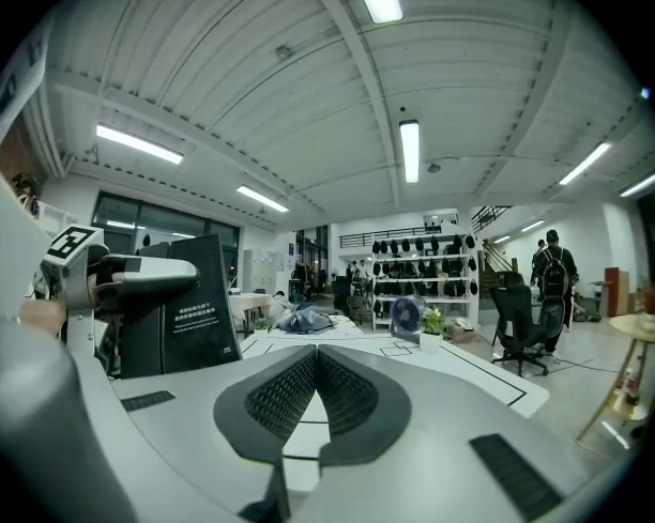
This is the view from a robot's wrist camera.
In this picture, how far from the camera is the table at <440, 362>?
39.3 cm.

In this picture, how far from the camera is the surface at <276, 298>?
313.7 cm.

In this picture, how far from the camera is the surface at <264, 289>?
427.4 cm.

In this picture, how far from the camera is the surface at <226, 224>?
408.5 cm.

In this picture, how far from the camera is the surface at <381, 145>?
204.3 cm.

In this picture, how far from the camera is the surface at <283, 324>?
113.9 cm.

